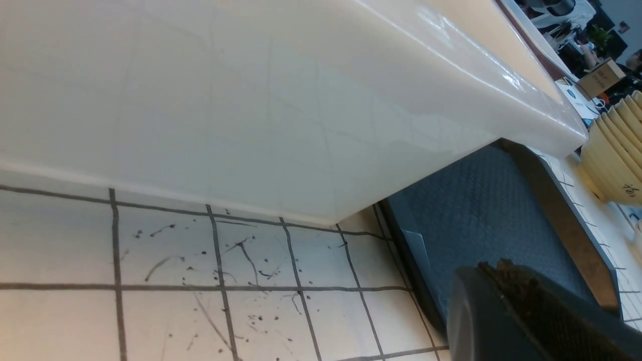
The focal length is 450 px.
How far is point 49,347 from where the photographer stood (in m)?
0.148

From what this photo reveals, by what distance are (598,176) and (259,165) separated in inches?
34.53

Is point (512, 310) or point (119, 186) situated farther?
point (119, 186)

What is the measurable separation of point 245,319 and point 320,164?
0.259 feet

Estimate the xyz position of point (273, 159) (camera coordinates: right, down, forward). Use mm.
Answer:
(-23, -12, 206)

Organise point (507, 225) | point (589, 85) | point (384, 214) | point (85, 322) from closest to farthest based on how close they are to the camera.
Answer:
1. point (85, 322)
2. point (384, 214)
3. point (507, 225)
4. point (589, 85)

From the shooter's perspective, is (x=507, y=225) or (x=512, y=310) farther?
(x=507, y=225)

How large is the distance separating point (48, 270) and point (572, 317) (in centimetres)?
16.2

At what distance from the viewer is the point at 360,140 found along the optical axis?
203 mm

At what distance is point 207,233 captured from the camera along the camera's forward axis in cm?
21.4

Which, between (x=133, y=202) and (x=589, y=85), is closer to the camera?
(x=133, y=202)

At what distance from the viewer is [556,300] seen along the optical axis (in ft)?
0.313

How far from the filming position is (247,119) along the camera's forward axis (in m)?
0.179

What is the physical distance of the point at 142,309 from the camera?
17.4 cm

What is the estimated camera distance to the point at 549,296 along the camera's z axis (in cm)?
9.7

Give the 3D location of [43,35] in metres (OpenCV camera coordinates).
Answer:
(-0.079, -0.042, 0.128)

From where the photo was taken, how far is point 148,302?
0.178 meters

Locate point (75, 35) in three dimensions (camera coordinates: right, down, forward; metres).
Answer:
(-0.071, -0.043, 0.130)

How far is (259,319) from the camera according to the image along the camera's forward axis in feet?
0.678

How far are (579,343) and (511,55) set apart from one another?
19.9 cm

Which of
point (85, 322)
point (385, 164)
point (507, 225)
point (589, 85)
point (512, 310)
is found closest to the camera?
point (512, 310)

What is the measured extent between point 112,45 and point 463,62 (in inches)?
4.31

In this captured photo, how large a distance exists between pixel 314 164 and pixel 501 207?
35.4cm
